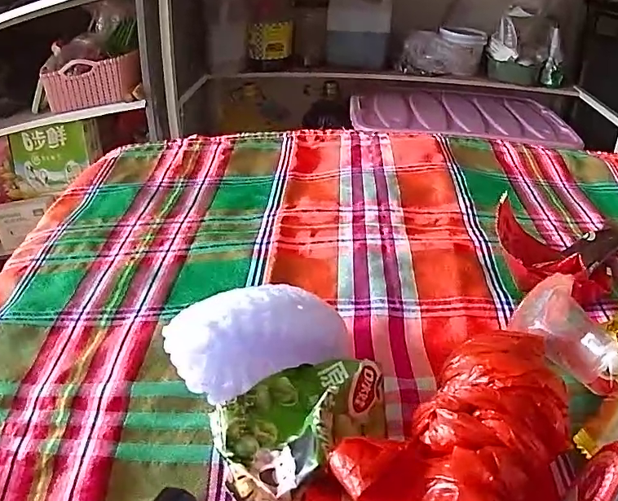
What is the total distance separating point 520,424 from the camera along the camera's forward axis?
133 millimetres

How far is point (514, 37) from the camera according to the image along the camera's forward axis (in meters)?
1.089

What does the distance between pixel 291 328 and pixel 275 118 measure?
1222mm

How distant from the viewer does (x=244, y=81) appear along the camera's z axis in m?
1.281

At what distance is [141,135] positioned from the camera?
3.917 ft

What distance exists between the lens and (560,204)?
1.158ft

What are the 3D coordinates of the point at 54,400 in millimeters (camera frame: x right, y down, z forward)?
(-122, 62, 207)

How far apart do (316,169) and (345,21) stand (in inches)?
35.60

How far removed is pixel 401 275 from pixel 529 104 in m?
1.184

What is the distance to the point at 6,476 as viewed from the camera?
0.173 metres

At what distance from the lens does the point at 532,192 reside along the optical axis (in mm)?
365

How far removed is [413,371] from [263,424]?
0.265 ft

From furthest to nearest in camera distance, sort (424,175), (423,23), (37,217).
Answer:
(423,23), (37,217), (424,175)

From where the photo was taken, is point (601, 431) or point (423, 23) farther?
point (423, 23)

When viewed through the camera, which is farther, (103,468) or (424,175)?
(424,175)

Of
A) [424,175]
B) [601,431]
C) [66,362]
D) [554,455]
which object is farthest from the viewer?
[424,175]

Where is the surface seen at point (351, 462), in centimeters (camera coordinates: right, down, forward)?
(1.1, 5.8, 12.9)

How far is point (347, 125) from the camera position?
126.1 cm

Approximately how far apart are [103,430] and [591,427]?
0.202 m

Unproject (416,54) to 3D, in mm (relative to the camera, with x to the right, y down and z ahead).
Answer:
(244, -501, 1178)

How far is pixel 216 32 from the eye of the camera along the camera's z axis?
1.145 metres

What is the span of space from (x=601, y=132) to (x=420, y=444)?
122.1cm

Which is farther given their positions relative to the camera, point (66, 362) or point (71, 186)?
point (71, 186)
